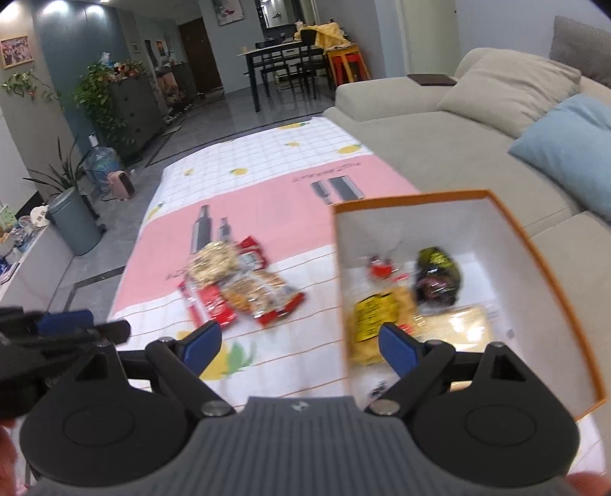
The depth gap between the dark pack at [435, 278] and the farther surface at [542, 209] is 3.3 inches.
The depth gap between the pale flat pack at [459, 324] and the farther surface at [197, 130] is 106.7 inches.
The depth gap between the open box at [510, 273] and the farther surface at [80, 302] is 32.1 inches.
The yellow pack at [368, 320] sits 11.7 inches from the camera.
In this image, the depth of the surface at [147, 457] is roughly 1.4 inches.
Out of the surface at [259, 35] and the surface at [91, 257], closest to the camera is the surface at [91, 257].
